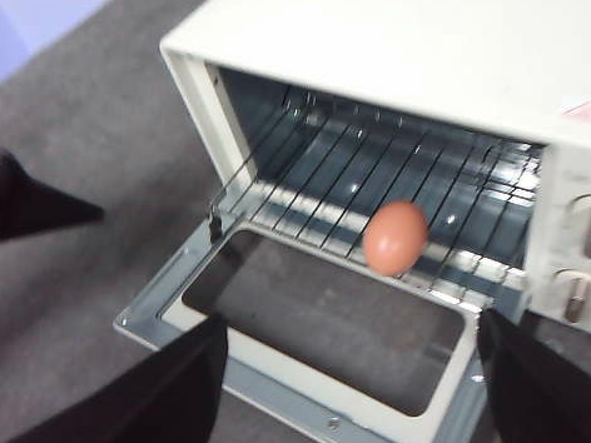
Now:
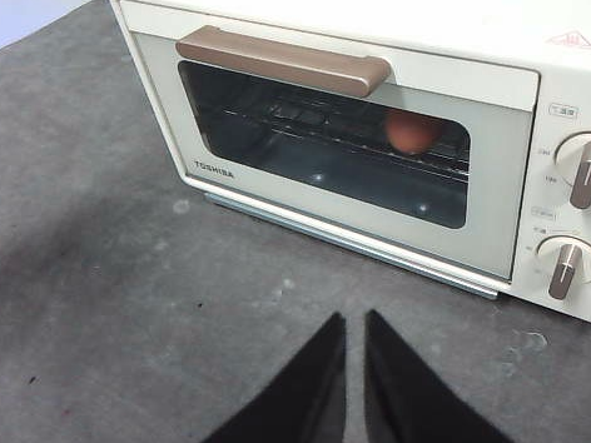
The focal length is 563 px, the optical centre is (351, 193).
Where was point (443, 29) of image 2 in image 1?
[468, 98]
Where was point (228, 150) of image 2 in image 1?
[269, 172]
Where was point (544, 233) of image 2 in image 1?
[559, 266]
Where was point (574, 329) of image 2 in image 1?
[586, 339]
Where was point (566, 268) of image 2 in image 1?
[578, 301]
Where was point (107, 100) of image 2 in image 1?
[149, 106]
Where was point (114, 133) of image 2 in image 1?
[160, 141]
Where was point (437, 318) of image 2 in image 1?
[464, 326]
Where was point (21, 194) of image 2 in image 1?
hidden
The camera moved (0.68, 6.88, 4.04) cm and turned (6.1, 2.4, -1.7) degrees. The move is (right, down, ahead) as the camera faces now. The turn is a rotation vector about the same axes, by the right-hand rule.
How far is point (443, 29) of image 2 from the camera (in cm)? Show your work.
Same point in image 1: (468, 98)
Lens distortion: small
With the camera's turn undone = (468, 98) rotated by (-6.1, -2.4, 1.7) degrees = (444, 162)
Parallax in y = 162 - 29 = 133 px
Pixels from centre = 162 - 193 = -31 px
Depth = (focal length × move down - pixels from centre × move ahead) / parallax = (563 × 6.88 - (-31) × 4.04) / 133 = (3873.44 - (-125.24)) / 133 = 3998.68 / 133 = 30.1 cm
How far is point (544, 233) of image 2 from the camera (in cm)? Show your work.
Same point in image 1: (559, 266)
Lens distortion: small
With the camera's turn undone = (559, 266) rotated by (-6.1, -2.4, 1.7) degrees = (533, 332)
Parallax in y = 332 - 233 = 99 px
Pixels from centre = 332 - 193 = 139 px
Depth = (focal length × move down - pixels from centre × move ahead) / parallax = (563 × 6.88 - 139 × 4.04) / 99 = (3873.44 - 561.56) / 99 = 3311.88 / 99 = 33.5 cm
